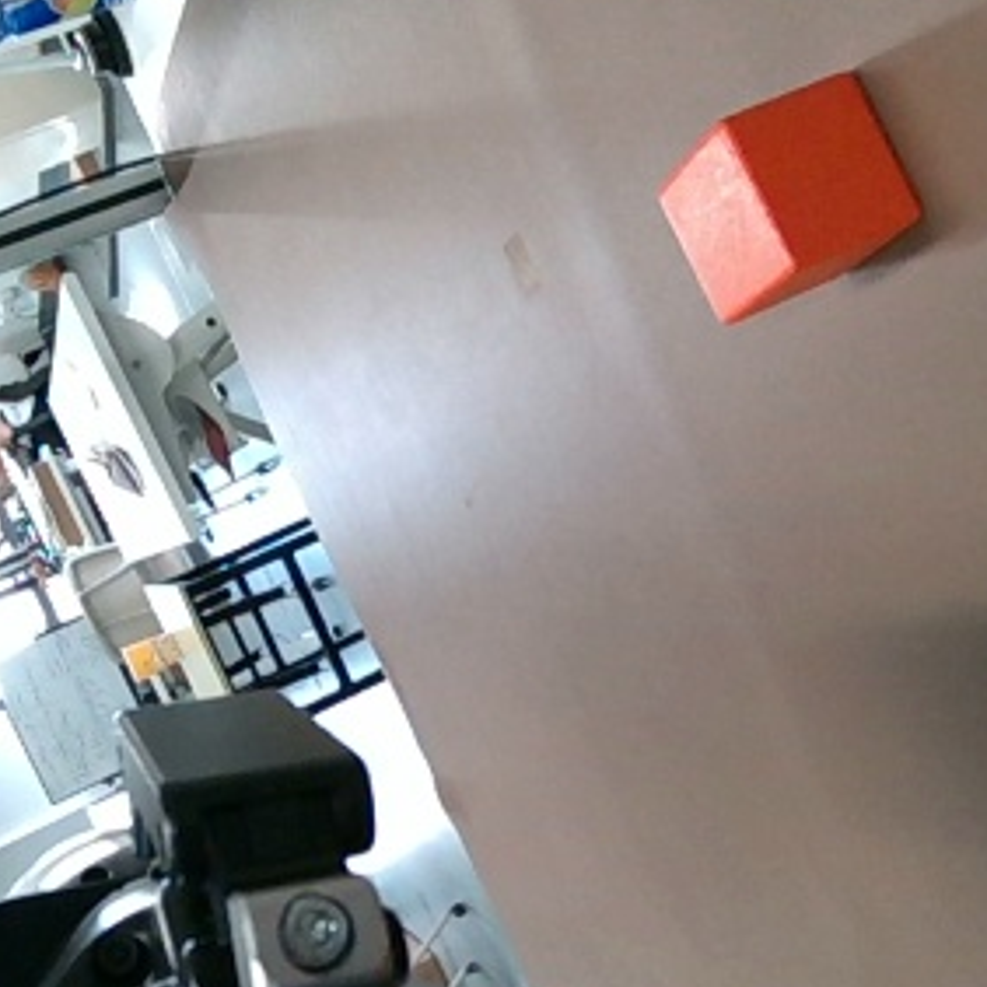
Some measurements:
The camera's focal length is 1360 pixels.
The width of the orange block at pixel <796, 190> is 0.067 m.
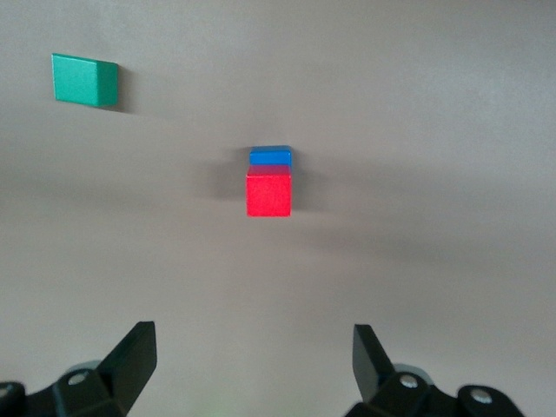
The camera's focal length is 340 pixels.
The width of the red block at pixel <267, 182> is 0.049 m.
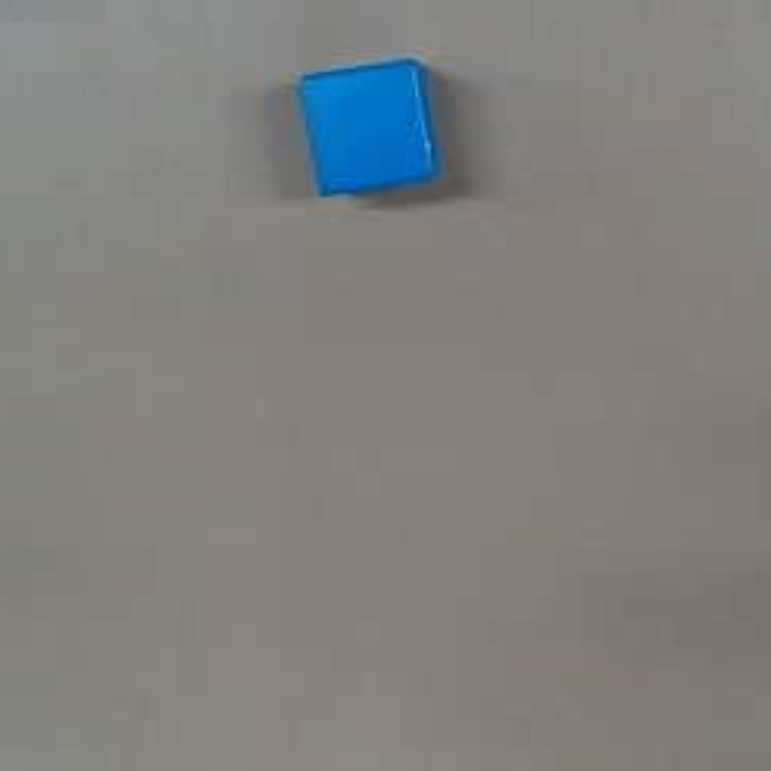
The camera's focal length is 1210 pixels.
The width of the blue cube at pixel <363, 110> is 0.050 m.
